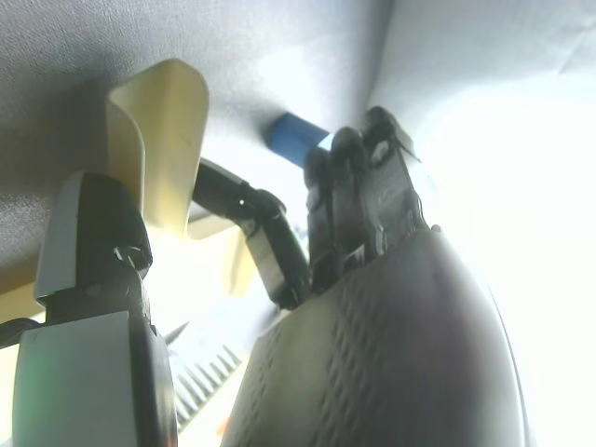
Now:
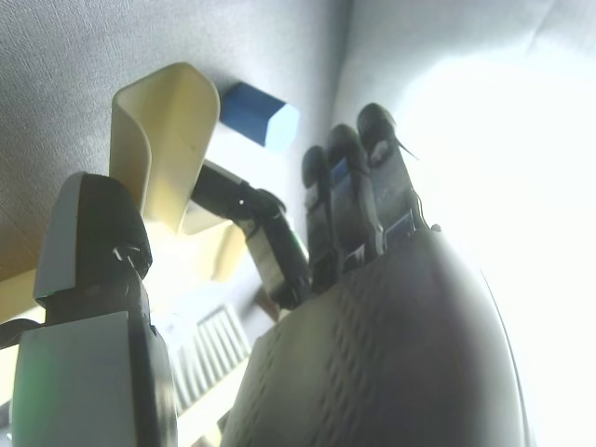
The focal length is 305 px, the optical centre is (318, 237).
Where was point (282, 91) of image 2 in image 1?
[321, 119]
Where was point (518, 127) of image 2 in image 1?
[541, 157]
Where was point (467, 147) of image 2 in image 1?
[491, 173]
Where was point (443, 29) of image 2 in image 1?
[473, 66]
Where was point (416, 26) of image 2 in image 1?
[447, 62]
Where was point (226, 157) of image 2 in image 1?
[268, 179]
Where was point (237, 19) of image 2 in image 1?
[290, 57]
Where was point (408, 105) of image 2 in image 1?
[434, 132]
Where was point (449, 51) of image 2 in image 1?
[477, 86]
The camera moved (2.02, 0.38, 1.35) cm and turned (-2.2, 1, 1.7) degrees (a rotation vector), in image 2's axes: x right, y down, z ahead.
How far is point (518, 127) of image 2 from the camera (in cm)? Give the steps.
Same point in image 1: (541, 157)
Lens distortion: small
With the camera's turn undone = (541, 157) rotated by (2.2, -1, -1.7) degrees = (533, 139)
Parallax in x = 533 - 518 = 15 px
Pixels from centre = 533 - 318 = 215 px
Depth = (focal length * move right - pixels from centre * move ahead) / parallax = (305 * 2.02 - 215 * 1.35) / 15 = (616.1 - 290.25) / 15 = 325.85 / 15 = 21.7 cm
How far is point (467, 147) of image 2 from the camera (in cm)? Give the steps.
Same point in image 1: (491, 173)
Lens distortion: small
With the camera's turn undone = (491, 173) rotated by (2.2, -1, -1.7) degrees = (483, 156)
Parallax in x = 483 - 467 = 16 px
Pixels from centre = 483 - 318 = 165 px
Depth = (focal length * move right - pixels from centre * move ahead) / parallax = (305 * 2.02 - 165 * 1.35) / 16 = (616.1 - 222.75) / 16 = 393.35 / 16 = 24.6 cm
